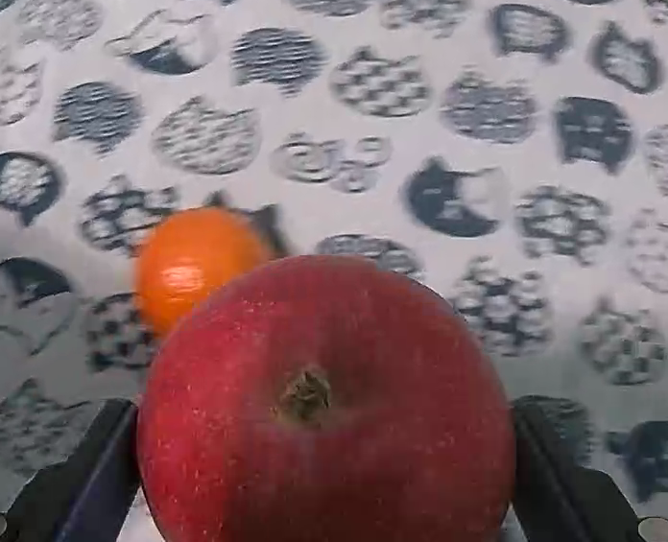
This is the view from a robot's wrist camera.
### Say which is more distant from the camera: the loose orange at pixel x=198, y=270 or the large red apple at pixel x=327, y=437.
The loose orange.

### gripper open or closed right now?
It's open, with its jaws spread wide apart.

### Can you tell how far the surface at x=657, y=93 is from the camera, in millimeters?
239 millimeters.

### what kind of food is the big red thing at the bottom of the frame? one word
Fruit

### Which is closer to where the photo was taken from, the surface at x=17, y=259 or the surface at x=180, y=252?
The surface at x=180, y=252.

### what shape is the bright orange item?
It's round, like a small ball.

